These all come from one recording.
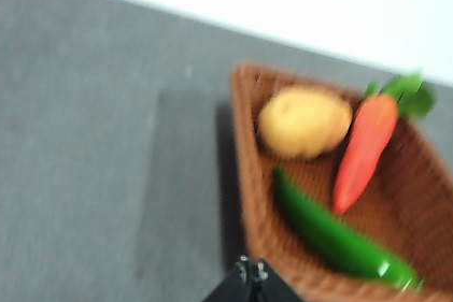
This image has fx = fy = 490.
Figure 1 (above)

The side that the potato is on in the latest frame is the right.
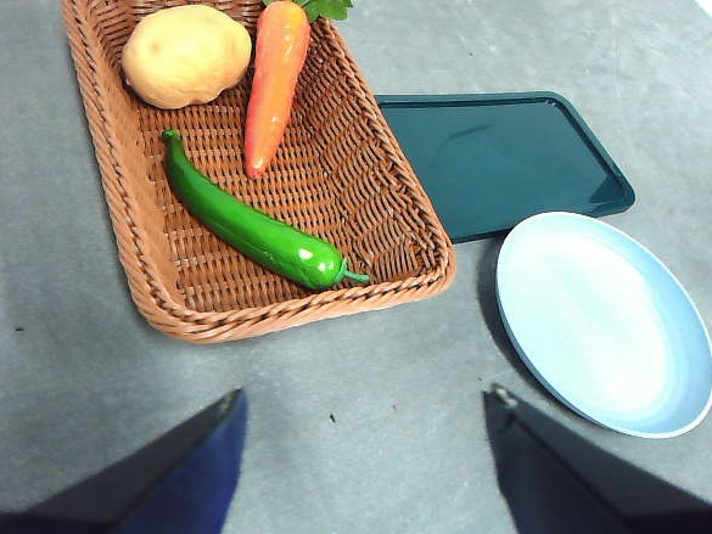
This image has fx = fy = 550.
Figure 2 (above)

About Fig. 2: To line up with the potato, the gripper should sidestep left.
